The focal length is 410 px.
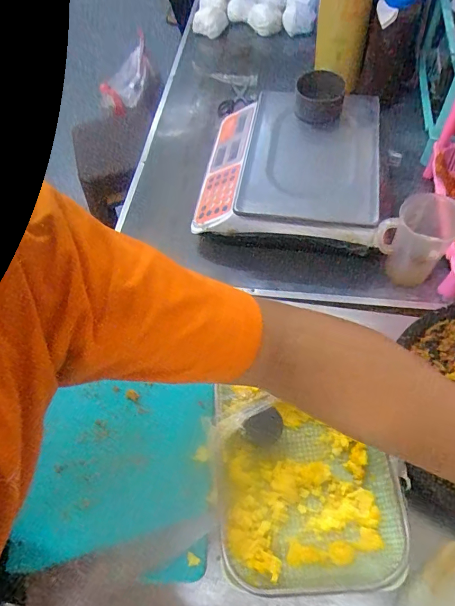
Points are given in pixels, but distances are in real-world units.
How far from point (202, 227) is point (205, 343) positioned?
0.454 meters

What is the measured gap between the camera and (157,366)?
0.945ft

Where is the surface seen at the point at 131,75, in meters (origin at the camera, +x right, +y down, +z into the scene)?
(-0.330, -0.784, 1.401)

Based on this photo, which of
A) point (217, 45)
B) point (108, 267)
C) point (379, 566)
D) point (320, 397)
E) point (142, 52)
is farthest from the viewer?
point (142, 52)

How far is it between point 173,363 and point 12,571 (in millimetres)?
416

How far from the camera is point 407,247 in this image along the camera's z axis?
623mm

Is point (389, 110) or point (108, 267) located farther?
point (389, 110)

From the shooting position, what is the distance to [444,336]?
57.6 cm

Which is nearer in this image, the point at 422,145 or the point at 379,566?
the point at 379,566

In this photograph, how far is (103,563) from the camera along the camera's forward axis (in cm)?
49.1

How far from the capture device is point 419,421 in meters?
0.286

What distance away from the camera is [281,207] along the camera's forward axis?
0.730 m

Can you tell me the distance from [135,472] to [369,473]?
30.5 centimetres

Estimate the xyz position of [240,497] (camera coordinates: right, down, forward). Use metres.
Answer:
(0.017, 0.247, 0.518)

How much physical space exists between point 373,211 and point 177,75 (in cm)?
65.5

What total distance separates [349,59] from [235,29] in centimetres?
38.8

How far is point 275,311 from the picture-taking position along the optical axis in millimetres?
329

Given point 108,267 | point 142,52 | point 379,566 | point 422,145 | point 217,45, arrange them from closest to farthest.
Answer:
point 108,267 < point 379,566 < point 422,145 < point 217,45 < point 142,52

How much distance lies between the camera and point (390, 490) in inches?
19.75

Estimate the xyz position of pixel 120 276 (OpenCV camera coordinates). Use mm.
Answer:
(-70, -18, 268)

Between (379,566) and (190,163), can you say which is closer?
(379,566)

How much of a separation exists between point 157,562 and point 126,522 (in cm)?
6.2

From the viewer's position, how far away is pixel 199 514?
0.512 meters
